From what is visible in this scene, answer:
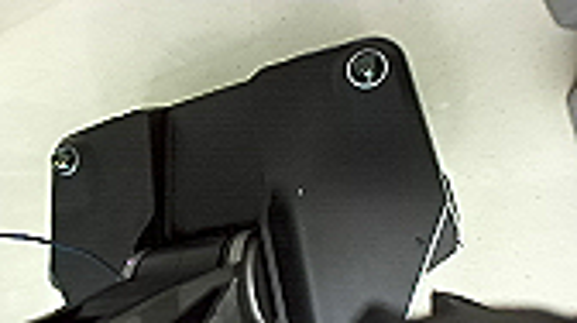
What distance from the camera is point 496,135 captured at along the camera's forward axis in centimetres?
62.5

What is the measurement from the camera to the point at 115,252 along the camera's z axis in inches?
19.62

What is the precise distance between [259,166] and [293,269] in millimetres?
161

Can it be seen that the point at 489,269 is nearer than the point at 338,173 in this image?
No

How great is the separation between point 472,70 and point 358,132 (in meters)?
0.393

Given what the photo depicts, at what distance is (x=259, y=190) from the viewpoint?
1.538ft

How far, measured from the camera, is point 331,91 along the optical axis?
1.424 ft

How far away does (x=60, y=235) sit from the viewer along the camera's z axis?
54.3 centimetres

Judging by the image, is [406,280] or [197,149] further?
[197,149]

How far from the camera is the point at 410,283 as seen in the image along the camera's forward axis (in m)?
0.372

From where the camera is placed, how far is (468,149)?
63.4 centimetres

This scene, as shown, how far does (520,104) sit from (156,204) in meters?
0.708

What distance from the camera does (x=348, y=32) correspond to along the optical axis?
2.355ft

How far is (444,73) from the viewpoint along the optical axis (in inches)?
25.83

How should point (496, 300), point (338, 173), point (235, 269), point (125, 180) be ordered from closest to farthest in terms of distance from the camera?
point (235, 269)
point (338, 173)
point (125, 180)
point (496, 300)

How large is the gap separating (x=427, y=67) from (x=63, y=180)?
2.458 ft

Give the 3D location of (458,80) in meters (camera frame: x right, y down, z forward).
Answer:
(0.356, -0.168, 0.649)

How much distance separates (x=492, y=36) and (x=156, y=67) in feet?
2.649

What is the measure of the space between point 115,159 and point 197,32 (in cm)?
44.9

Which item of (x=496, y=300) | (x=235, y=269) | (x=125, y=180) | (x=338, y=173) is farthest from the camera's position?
(x=496, y=300)

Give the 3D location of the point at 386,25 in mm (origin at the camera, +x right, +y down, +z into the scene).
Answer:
(221, -303, 695)

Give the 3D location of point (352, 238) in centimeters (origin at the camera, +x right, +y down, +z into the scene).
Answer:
(8.2, 9.9, 39.7)

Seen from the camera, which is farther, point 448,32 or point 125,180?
point 448,32
